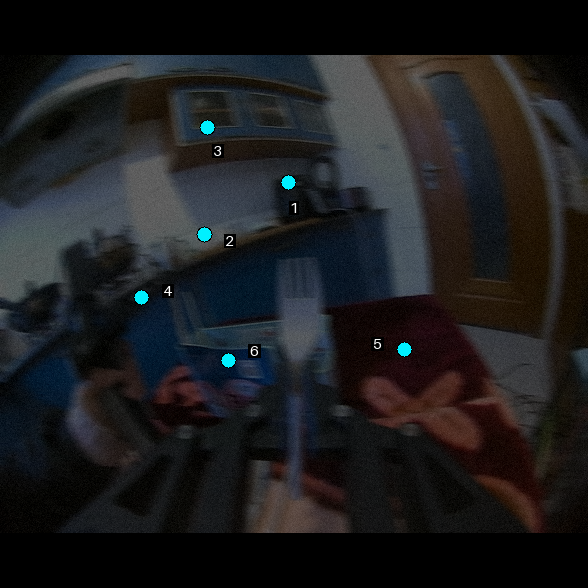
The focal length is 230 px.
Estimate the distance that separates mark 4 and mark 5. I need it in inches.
13.8 inches.
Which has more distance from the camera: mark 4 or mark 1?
Mark 1.
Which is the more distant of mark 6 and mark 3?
Mark 3.
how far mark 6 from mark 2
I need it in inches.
43.3 inches.
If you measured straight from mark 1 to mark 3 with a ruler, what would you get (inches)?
20.9 inches.
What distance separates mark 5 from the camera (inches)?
12.4 inches.
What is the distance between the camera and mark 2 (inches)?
44.1 inches.
